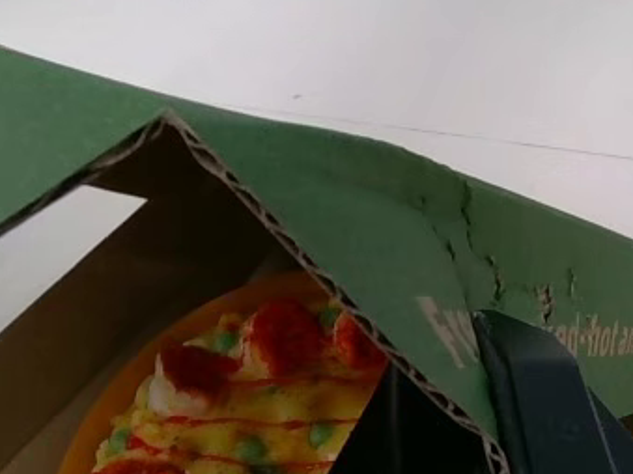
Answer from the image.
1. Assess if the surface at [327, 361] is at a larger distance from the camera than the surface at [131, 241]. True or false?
False.
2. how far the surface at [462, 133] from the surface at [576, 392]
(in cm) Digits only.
31.2
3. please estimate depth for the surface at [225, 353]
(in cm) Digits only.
28.4
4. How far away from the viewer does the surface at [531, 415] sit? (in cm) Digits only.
6.4
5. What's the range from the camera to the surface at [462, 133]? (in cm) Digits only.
36.8
